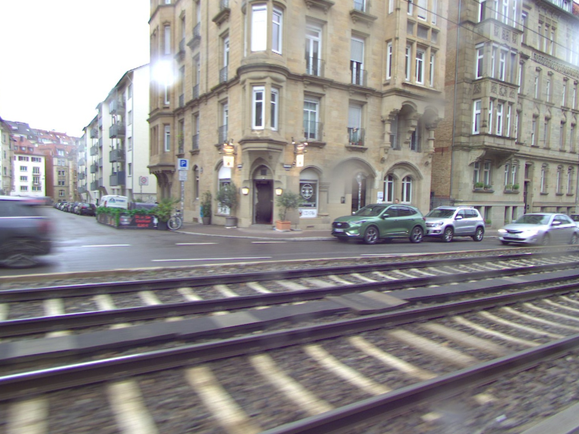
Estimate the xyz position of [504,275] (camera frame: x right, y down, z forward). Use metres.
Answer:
(4.51, 1.18, 8.39)

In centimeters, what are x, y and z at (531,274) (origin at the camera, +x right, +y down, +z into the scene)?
(523, 119, 868)

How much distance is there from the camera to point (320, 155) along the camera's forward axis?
19.9m

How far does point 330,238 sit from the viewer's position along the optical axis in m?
16.5

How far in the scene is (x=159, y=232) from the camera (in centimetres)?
1605

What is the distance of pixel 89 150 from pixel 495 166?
58178mm

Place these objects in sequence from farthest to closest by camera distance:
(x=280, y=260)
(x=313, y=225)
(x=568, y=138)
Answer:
(x=568, y=138), (x=313, y=225), (x=280, y=260)

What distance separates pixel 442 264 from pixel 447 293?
371 centimetres

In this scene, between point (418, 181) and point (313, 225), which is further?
point (418, 181)

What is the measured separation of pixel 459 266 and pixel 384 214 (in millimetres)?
6123

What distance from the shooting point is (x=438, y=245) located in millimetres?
14621

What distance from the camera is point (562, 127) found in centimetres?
3472

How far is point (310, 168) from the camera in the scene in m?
20.1

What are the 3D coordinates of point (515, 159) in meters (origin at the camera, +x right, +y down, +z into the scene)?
(17.35, -4.23, 30.77)

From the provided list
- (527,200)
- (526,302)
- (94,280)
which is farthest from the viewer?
(527,200)

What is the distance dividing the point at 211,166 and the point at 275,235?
25.4 feet

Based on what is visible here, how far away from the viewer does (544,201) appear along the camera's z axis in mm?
33597

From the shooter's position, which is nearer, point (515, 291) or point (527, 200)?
point (515, 291)

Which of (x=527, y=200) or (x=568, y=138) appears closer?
(x=527, y=200)

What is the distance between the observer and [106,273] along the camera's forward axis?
21.5 ft

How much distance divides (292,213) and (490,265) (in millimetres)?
10065

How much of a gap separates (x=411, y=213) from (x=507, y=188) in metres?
17.3

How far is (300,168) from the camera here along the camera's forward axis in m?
19.7
